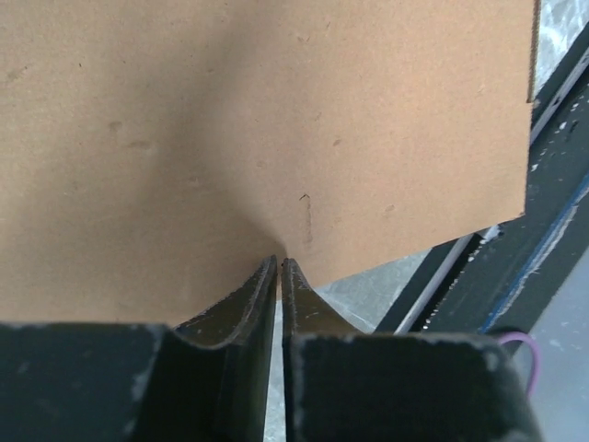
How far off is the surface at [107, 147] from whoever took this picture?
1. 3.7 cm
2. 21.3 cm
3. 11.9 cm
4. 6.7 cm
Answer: 3. 11.9 cm
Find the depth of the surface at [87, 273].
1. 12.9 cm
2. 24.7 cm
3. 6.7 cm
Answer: 1. 12.9 cm
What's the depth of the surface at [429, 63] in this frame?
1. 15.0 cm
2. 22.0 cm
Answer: 1. 15.0 cm
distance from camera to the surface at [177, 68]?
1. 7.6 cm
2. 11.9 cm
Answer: 2. 11.9 cm
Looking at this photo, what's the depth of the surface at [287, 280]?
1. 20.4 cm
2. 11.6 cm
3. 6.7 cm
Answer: 2. 11.6 cm
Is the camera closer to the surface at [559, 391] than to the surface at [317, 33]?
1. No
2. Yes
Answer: 1. No
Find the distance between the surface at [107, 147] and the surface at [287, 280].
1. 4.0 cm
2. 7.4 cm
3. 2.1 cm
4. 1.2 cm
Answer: 2. 7.4 cm
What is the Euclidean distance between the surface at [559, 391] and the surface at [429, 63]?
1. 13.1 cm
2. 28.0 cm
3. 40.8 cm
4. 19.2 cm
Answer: 3. 40.8 cm
